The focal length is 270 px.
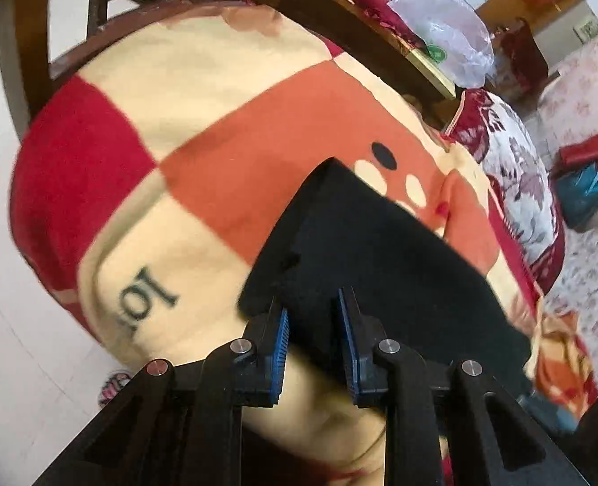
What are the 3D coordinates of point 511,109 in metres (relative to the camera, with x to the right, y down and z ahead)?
(0.627, -0.390, 0.558)

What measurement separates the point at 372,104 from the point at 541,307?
585 mm

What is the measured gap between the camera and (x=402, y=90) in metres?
0.606

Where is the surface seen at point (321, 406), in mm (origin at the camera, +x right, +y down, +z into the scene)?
(12, 92, 134)

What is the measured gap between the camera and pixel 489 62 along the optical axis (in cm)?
52.3

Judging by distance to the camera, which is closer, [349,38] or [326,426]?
[326,426]

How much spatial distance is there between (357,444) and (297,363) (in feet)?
0.223

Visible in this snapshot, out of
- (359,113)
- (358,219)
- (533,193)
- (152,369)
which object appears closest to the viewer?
(152,369)

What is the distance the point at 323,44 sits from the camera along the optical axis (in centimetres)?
26.2

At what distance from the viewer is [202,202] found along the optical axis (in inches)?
5.69

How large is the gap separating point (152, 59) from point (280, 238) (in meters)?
0.141

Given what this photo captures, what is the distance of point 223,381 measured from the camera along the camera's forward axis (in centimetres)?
6.7

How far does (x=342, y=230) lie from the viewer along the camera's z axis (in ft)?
0.516

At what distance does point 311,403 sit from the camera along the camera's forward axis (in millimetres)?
132

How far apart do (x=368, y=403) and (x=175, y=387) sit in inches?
2.23

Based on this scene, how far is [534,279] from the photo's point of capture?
1.595 ft

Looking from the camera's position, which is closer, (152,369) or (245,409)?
(152,369)

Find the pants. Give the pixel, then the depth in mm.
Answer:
(360, 260), 155 mm
